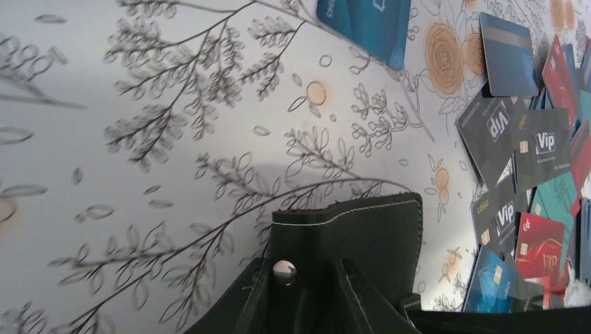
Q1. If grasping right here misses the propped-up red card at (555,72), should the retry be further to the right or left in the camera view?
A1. right

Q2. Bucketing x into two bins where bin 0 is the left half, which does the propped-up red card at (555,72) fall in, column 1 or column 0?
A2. column 1

